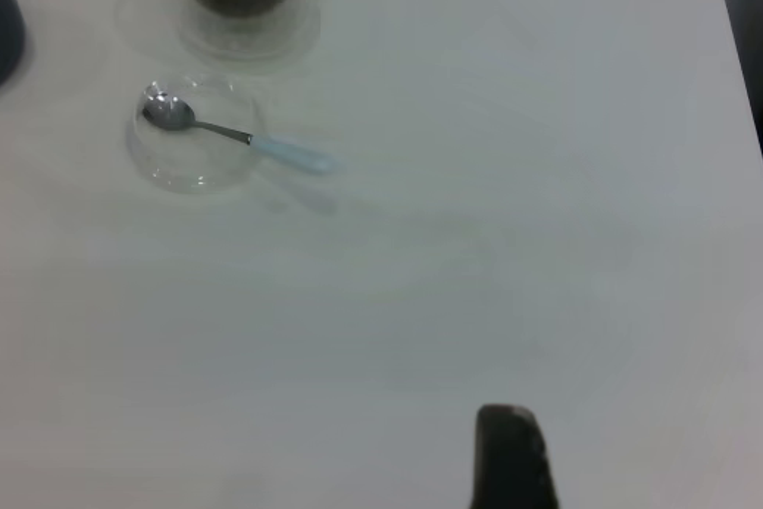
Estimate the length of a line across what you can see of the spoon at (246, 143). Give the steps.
Actual size ≈ 12.5 cm
Endpoints: (145, 101), (322, 174)
Size in the image = √((322 − 145)² + (174 − 101)²) = 191 px
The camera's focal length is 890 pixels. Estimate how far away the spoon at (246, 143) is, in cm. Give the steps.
Distance from the camera = focal length × actual size ÷ size in the image = 890 × 12.5 ÷ 191 = 58.2 cm
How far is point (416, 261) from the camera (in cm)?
52.8
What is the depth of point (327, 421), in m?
0.474
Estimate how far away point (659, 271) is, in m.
0.531
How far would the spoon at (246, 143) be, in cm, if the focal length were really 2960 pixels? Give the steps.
Distance from the camera = focal length × actual size ÷ size in the image = 2960 × 12.5 ÷ 191 = 193.7 cm
